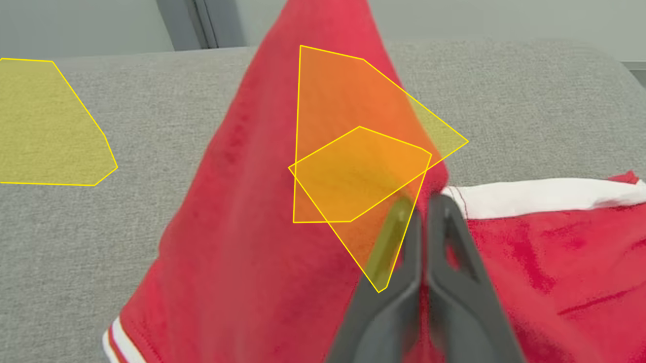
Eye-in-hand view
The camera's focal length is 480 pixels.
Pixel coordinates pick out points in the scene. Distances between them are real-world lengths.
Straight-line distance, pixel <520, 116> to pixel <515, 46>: 9.3 centimetres.
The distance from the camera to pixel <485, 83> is 38.7 centimetres.
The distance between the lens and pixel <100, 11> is 75.1 centimetres.
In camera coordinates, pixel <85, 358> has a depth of 26.7 centimetres.
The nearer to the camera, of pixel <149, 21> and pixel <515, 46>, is pixel <515, 46>.
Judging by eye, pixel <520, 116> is 36.2 centimetres from the camera.
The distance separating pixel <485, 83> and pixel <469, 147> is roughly 7.8 centimetres.
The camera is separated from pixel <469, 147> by 34.3 centimetres.
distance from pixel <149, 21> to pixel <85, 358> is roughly 61.8 centimetres
